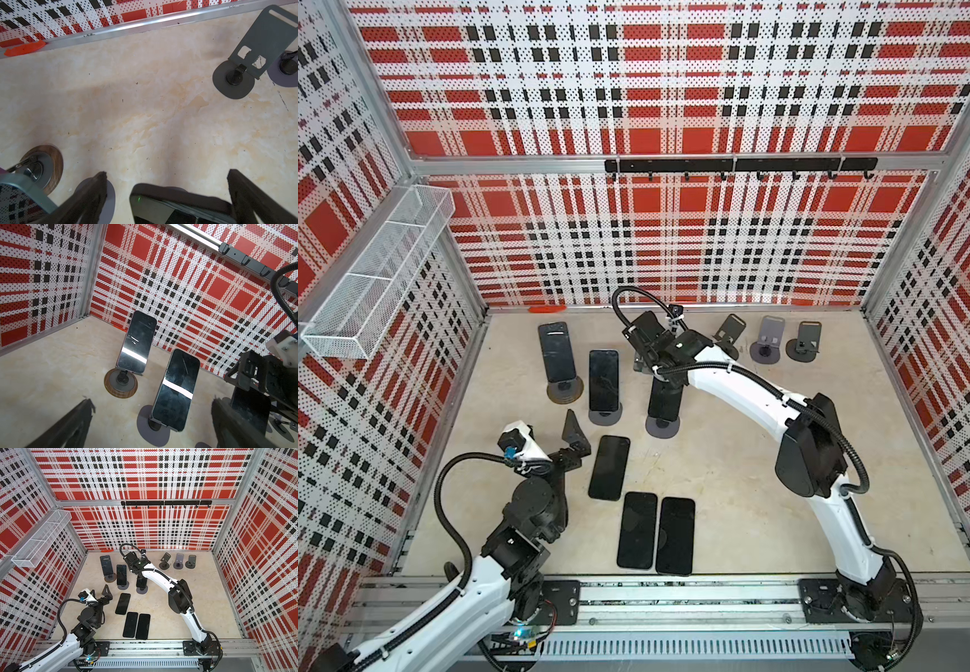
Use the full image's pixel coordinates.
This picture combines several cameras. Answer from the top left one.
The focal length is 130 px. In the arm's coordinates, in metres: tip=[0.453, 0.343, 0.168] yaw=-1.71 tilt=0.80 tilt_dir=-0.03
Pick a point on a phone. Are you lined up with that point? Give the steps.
Phone: pixel (172, 203)
Spot straight below the gripper: (166, 181)
Error right in the image ≈ 0.005 m
Error up in the image ≈ -0.009 m
Image right, in the arm's axes = (cos(yaw), sin(yaw)) = (cos(-1.71), sin(-1.71)) = (-0.139, -0.990)
Image up, in the arm's axes = (-sin(yaw), cos(yaw)) = (0.990, -0.139)
Move = error right × image right + error up × image up = 0.005 × (-0.139, -0.990) + (-0.009) × (0.990, -0.139) = (-0.010, -0.004) m
Target = tip + move = (0.453, 0.343) + (-0.010, -0.004) = (0.443, 0.339) m
Length of the move = √((-0.010)² + (-0.004)²) = 0.011 m
Lined up (within 0.02 m)? 0.011 < 0.02, so yes
